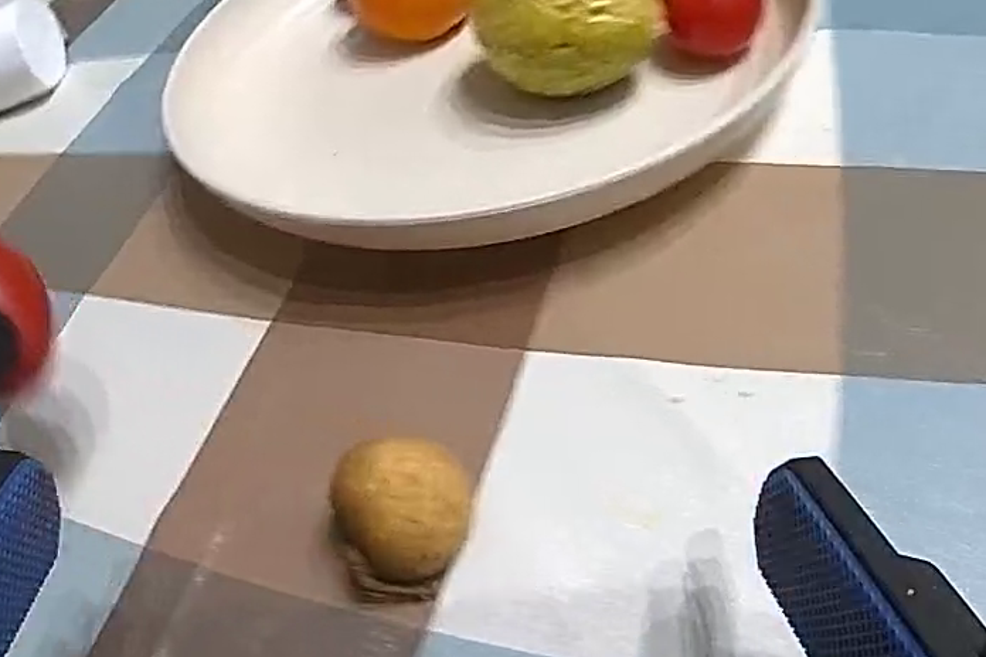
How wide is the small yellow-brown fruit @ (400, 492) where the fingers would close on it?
2.4 cm.
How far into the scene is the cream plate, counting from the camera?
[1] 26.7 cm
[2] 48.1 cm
1
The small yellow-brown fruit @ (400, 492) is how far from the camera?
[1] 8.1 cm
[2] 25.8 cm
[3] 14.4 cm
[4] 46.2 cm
3
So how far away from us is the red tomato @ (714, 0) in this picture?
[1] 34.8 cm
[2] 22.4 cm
2
